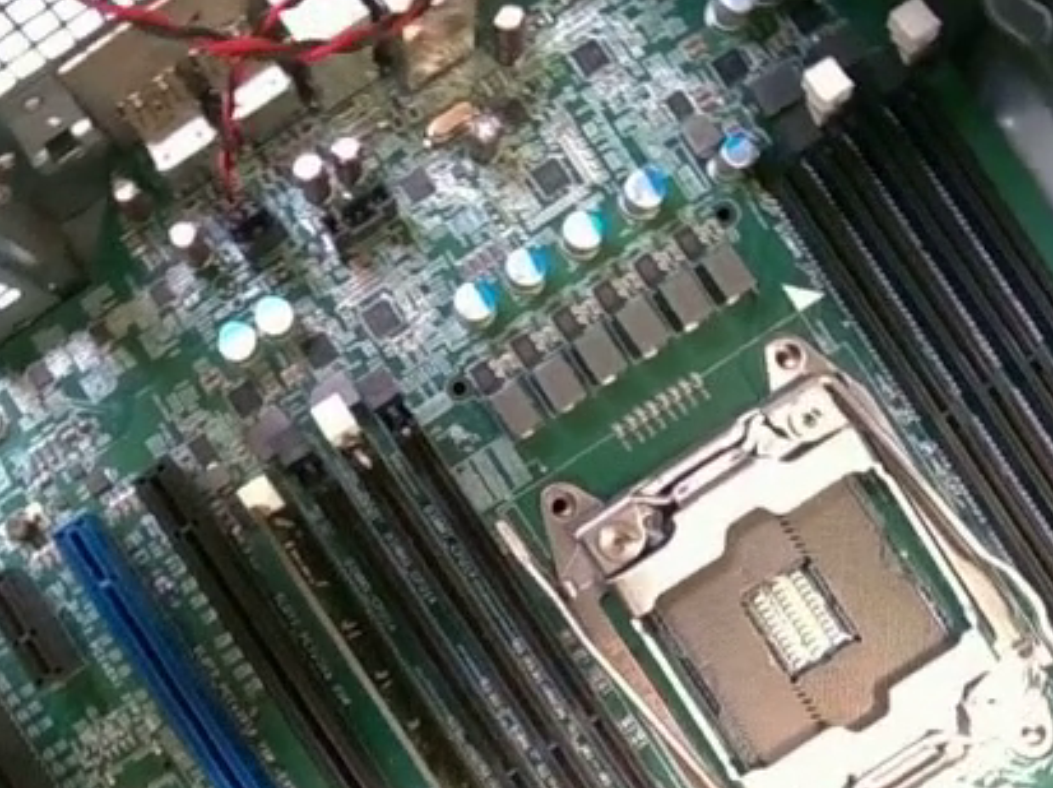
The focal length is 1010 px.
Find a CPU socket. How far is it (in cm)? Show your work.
Location: (796, 613)
Edge pixels: (643, 712), (960, 522)
Span in pixels = sqrt((960 - 643)**2 + (712 - 522)**2) = 370 px
Real span ~ 7.7 cm
Distance from the camera = focal length * real span / span in pixels = 1010 * 7.7 / 370 = 21.0 cm
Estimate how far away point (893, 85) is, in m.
0.190
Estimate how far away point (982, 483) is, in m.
0.203
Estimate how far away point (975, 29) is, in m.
0.197
